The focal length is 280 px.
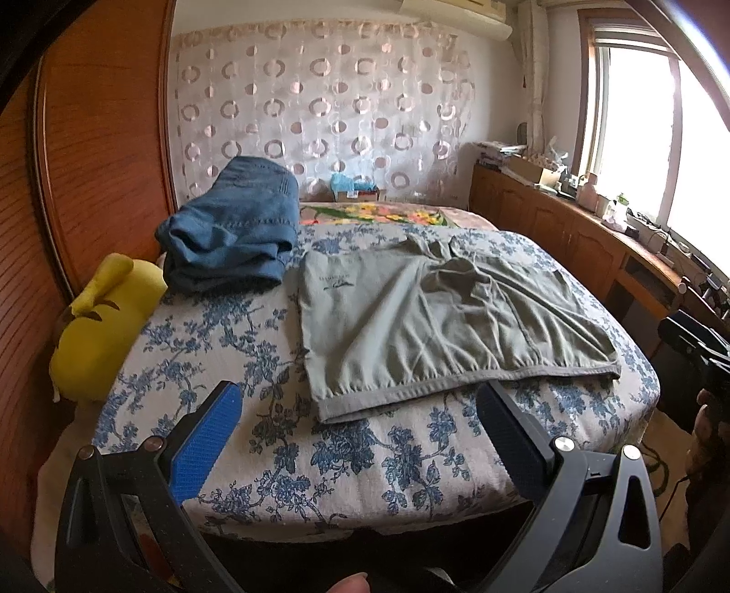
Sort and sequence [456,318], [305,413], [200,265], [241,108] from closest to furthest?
1. [305,413]
2. [200,265]
3. [456,318]
4. [241,108]

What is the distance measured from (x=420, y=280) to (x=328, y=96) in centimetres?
185.7

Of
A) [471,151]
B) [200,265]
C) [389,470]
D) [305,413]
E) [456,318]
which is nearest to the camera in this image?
[389,470]

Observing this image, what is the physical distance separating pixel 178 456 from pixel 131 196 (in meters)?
0.99

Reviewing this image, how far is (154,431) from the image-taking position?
0.539ft

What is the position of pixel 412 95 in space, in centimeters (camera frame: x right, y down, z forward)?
(39.1, -151.3, 158.1)

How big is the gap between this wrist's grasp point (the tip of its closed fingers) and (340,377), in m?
0.09

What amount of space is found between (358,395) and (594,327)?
326mm

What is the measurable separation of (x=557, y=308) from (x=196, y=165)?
2218 mm

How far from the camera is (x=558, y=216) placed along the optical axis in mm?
1264

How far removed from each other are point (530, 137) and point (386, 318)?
2.19 meters

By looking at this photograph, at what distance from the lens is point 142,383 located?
198 mm

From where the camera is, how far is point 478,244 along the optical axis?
47.1cm

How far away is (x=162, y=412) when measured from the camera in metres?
0.18

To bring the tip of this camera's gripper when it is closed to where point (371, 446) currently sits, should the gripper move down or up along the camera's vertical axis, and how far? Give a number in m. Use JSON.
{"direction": "down", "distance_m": 0.063}

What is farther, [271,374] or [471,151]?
[471,151]

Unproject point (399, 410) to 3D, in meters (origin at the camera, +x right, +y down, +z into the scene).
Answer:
(0.033, 0.081, 0.207)

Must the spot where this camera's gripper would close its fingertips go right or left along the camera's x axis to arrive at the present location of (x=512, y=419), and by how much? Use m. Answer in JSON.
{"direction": "right", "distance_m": 0.052}

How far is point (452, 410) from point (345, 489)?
105mm

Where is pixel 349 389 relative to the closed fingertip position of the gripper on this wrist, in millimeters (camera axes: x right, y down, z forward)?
(-6, 27, 76)

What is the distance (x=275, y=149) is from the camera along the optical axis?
5.578 ft

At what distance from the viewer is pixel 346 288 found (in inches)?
13.13

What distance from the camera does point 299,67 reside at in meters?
1.37

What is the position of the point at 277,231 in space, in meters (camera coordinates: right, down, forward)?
(-0.092, -0.086, 0.310)

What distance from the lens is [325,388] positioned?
0.21 metres

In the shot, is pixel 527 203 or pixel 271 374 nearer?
pixel 271 374

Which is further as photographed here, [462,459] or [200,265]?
[200,265]
